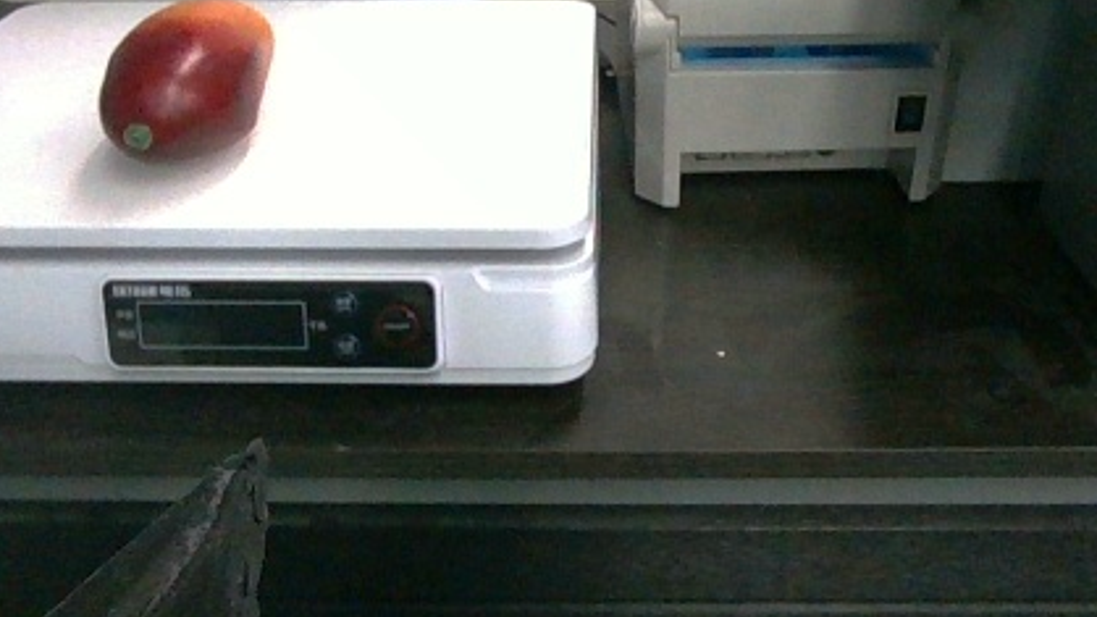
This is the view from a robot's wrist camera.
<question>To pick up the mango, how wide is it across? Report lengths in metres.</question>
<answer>approximately 0.063 metres</answer>
